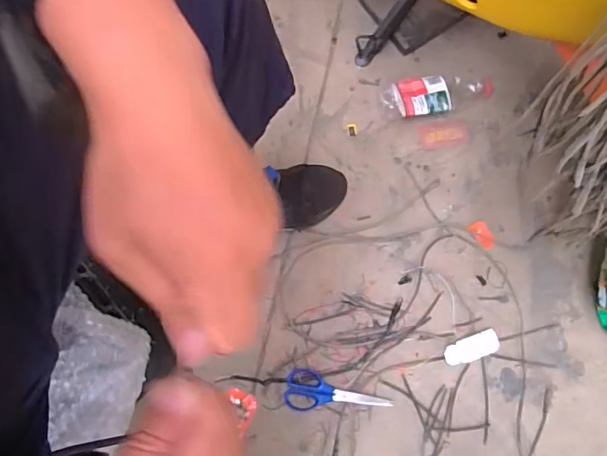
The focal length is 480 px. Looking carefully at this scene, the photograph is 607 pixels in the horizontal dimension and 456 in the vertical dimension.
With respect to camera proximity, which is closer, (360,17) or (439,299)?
(439,299)

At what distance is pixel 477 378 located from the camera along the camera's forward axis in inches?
29.68

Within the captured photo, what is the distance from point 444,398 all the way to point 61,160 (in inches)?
25.05

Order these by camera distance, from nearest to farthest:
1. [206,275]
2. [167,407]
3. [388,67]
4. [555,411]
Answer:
1. [206,275]
2. [167,407]
3. [555,411]
4. [388,67]

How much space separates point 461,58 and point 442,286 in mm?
455

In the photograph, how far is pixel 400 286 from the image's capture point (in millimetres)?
797

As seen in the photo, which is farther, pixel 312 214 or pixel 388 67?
pixel 388 67

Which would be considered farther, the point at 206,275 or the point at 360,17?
the point at 360,17

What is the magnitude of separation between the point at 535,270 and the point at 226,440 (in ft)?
2.435

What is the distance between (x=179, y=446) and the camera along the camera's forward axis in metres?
0.201

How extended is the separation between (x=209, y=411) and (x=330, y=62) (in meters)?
0.811

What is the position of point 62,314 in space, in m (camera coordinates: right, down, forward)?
(-0.264, 0.095, 0.552)

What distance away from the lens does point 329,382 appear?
0.761 m

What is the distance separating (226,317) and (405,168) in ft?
2.309

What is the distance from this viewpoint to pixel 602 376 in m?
0.746

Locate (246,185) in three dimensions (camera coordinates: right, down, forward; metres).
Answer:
(-0.025, -0.018, 0.211)

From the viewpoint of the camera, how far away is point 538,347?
0.755 metres

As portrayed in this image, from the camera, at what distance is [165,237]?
18.7 centimetres

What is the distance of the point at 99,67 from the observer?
0.660ft

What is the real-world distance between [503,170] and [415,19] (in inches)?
12.89

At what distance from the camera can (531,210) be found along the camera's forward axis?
0.824m

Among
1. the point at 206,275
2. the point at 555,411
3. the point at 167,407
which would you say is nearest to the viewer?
the point at 206,275

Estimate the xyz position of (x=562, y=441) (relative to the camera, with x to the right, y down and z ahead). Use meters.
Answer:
(0.411, 0.339, 0.731)
